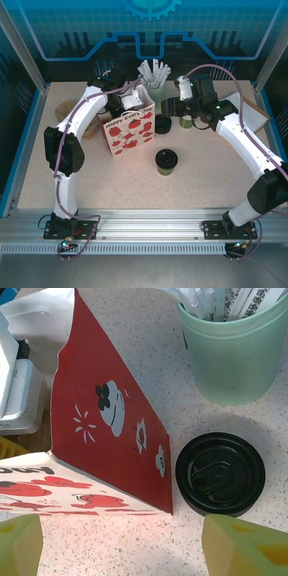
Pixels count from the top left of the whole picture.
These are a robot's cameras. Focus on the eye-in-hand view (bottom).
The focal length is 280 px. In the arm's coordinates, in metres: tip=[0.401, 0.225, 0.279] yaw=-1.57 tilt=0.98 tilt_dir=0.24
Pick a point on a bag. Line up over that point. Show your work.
Bag: at (103, 423)
Going straight down, the gripper lands at: (201, 555)
Offset right in the image ≈ -0.030 m
Offset up in the image ≈ 0.071 m
Image right, in the arm's axes = (cos(yaw), sin(yaw)) = (cos(-1.57), sin(-1.57)) = (0.001, -1.000)
Image up, in the arm's axes = (-sin(yaw), cos(yaw)) = (1.000, 0.001)
Move = offset right × image right + offset up × image up = -0.030 × (0.001, -1.000) + 0.071 × (1.000, 0.001) = (0.071, 0.030) m
New position = tip + move = (0.401, 0.225) + (0.071, 0.030) = (0.472, 0.255) m
Distance to move = √(0.071² + 0.030²) = 0.077 m
Lined up before moving (within 0.02 m)? 0.077 ≥ 0.02, so no
